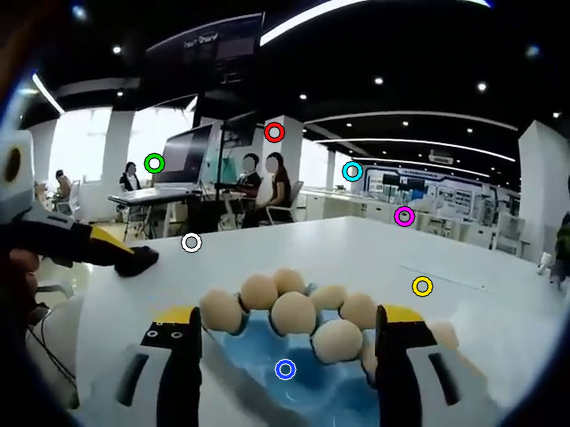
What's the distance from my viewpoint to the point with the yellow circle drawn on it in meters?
around 0.3 metres
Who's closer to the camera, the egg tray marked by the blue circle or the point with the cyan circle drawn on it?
the egg tray marked by the blue circle
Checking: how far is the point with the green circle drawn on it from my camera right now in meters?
around 3.5 metres
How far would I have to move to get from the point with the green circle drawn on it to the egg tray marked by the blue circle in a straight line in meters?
around 4.8 metres
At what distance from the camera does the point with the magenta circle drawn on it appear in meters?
around 2.3 metres
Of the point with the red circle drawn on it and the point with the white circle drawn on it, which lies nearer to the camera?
the point with the white circle drawn on it
